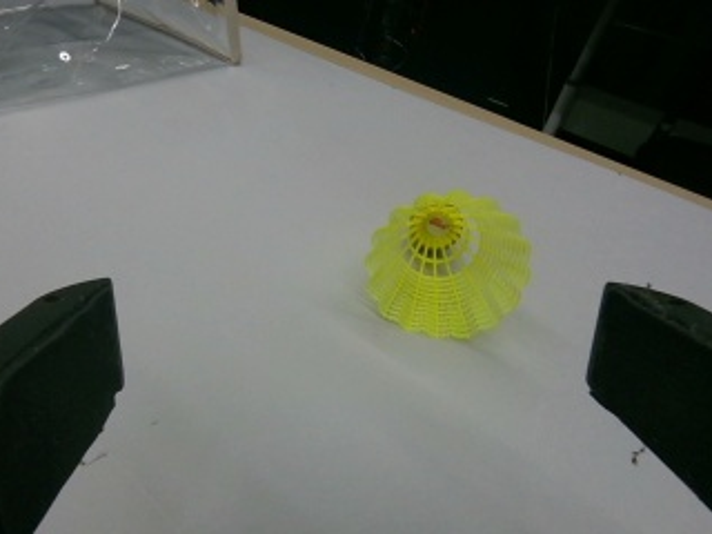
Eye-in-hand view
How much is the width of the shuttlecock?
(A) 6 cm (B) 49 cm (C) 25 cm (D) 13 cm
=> A
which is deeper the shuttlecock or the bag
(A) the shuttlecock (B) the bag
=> B
